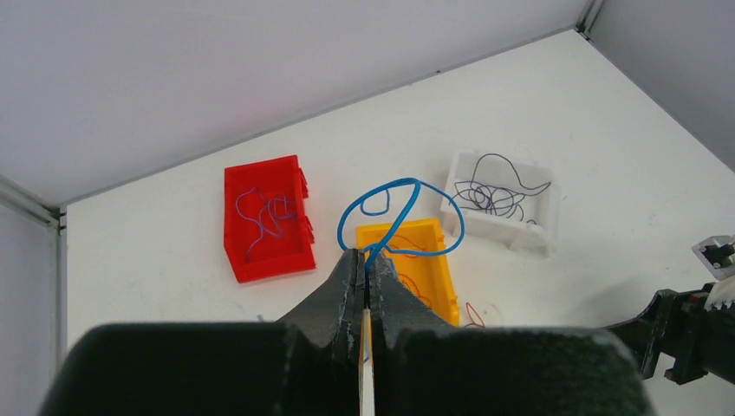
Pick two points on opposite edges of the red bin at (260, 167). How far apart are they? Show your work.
True span ≈ 18.3 cm
Opposite edges: (258, 162), (273, 274)
Apparent span = √((273 − 258)² + (274 − 162)²) = 113 px
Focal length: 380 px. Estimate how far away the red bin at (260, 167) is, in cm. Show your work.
Depth = focal length × true span ÷ apparent span = 380 × 18.3 ÷ 113 = 61.5 cm
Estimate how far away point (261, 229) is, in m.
0.634
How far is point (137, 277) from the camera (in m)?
0.612
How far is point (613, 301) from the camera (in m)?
0.540
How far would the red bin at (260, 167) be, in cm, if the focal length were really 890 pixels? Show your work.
Depth = focal length × true span ÷ apparent span = 890 × 18.3 ÷ 113 = 144.1 cm
